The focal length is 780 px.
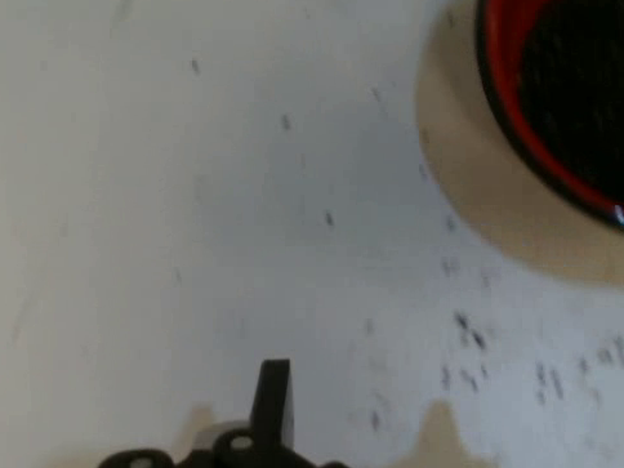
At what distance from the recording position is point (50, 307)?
1.076 ft

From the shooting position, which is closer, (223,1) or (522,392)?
(522,392)

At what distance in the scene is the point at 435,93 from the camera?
0.34m

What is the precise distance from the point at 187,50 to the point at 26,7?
0.259 ft

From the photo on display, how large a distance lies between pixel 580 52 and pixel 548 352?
124 millimetres

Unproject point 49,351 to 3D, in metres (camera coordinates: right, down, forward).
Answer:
(-0.108, 0.049, 0.323)

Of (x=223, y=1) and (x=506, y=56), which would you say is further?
(x=223, y=1)

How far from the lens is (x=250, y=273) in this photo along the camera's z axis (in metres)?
0.33

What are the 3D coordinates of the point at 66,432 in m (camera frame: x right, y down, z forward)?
(-0.098, 0.080, 0.314)

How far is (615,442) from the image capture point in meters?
0.30

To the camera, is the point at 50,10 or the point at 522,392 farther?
the point at 50,10

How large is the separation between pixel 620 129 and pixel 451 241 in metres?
0.08

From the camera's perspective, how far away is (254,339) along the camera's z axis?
320 mm

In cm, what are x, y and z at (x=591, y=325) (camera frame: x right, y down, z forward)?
(11.2, 3.7, 31.4)

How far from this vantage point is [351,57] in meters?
0.35

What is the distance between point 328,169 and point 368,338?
7.5cm

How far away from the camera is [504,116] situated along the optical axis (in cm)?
28.0

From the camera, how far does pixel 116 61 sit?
14.00 inches

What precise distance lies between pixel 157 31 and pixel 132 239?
0.321ft

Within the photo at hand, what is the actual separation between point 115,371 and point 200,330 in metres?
0.04

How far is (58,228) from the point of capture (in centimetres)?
33.7
